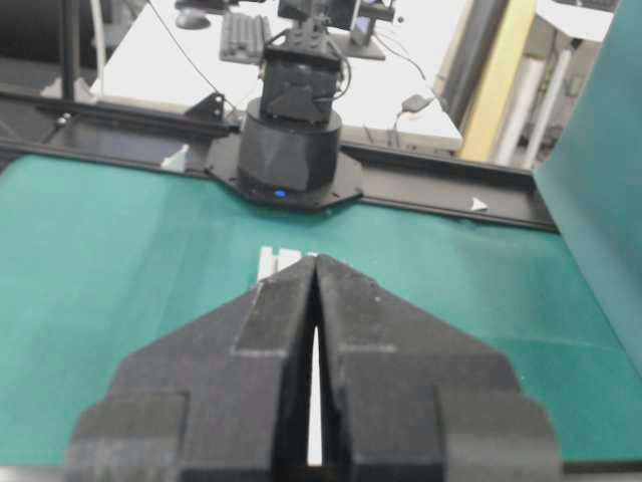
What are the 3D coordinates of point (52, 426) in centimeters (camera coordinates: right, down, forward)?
(-17.8, 11.8, 43.8)

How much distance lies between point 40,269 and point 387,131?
67.6cm

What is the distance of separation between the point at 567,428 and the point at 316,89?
0.379 meters

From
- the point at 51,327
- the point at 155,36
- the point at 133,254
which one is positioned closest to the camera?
the point at 51,327

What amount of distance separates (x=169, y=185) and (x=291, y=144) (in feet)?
0.531

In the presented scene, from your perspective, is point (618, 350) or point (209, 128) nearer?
point (618, 350)

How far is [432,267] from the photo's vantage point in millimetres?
697

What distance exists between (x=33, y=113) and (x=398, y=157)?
0.484 m

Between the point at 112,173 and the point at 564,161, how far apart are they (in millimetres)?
527

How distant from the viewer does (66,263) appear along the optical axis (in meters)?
0.586

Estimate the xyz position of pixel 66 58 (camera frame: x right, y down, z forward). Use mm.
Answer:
(-318, -244, 826)

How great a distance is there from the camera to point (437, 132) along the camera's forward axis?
3.718ft

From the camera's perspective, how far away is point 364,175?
2.816ft

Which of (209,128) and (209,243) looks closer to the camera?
(209,243)

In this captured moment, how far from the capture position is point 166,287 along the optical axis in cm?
58.2

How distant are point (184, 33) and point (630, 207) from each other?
38.89 inches

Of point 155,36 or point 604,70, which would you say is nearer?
point 604,70

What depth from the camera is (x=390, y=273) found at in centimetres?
67.1

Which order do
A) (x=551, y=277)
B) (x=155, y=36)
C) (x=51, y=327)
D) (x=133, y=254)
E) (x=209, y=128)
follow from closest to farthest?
(x=51, y=327) → (x=133, y=254) → (x=551, y=277) → (x=209, y=128) → (x=155, y=36)

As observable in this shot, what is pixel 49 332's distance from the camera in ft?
1.671

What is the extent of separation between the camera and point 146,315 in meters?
0.546

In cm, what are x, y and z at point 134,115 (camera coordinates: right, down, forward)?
(-24.1, -17.9, 86.3)

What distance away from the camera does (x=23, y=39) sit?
87.92 inches
